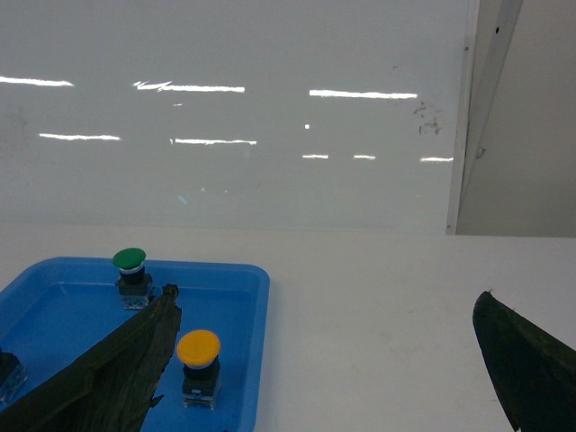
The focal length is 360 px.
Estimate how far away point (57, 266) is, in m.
0.495
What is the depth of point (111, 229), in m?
0.639
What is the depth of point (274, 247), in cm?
60.7
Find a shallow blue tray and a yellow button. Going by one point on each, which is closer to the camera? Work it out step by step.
Shallow blue tray: pixel (60, 306), depth ≈ 46.3 cm
Yellow button: pixel (199, 346), depth ≈ 32.5 cm
Comparison: 32.5 < 46.3
Closer to the camera: yellow button
